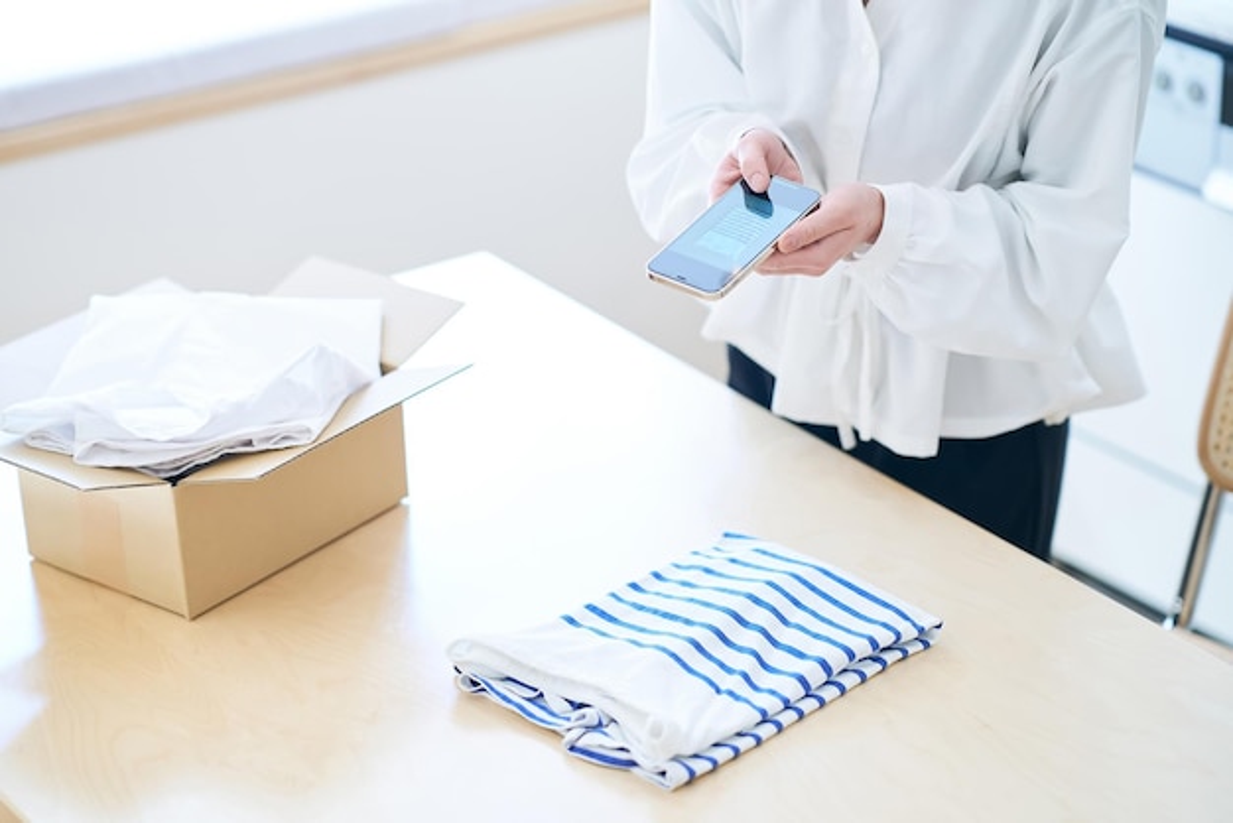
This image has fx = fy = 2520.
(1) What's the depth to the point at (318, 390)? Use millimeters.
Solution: 2125 mm
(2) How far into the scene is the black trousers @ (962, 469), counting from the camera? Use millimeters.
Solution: 2385 mm
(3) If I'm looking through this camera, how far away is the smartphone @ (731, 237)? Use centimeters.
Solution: 205.1 cm
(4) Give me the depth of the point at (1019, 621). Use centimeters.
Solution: 207.8 cm
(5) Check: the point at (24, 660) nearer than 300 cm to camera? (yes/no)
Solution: yes
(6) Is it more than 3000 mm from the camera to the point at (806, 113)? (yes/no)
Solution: no
